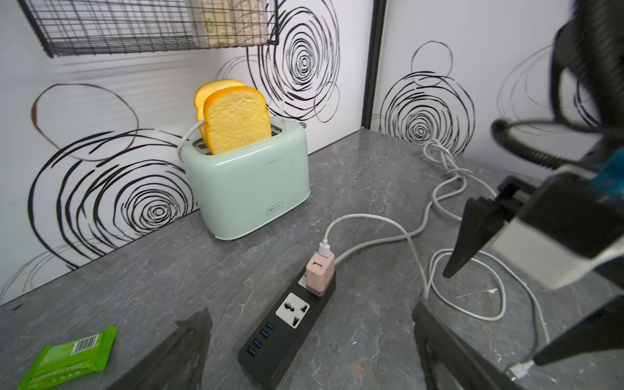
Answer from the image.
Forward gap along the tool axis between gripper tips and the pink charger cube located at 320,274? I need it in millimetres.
139 millimeters
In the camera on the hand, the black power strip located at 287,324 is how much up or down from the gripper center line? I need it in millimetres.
167 millimeters down
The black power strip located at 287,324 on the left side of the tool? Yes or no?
yes
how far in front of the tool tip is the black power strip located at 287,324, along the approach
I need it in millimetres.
113 millimeters
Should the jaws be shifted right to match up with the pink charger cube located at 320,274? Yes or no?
yes
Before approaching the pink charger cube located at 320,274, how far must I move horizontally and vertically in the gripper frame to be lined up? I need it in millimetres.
13 millimeters right and 115 millimeters down
